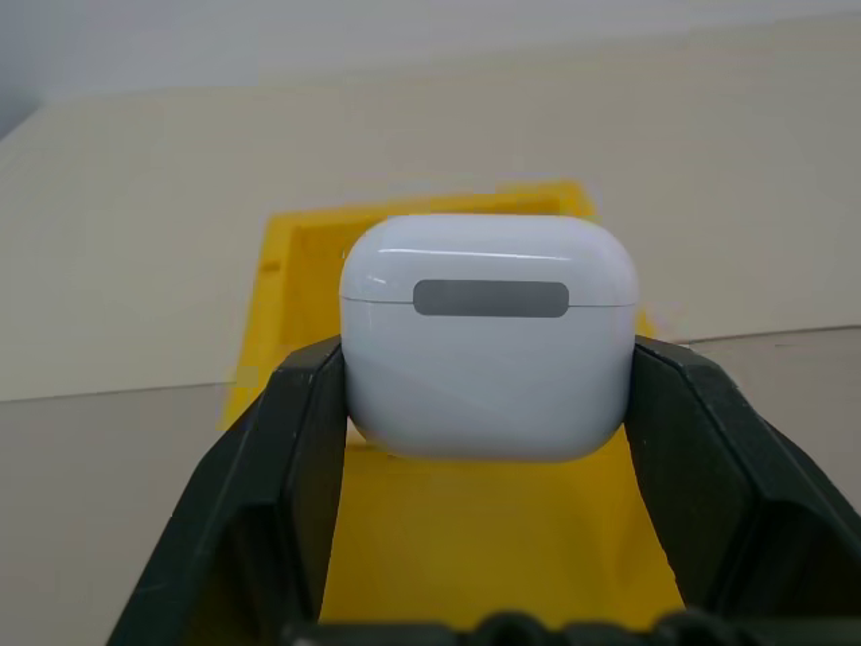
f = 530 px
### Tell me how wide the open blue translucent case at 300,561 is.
This photo doesn't show any open blue translucent case.

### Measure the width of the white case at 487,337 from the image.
Approximately 4.8cm.

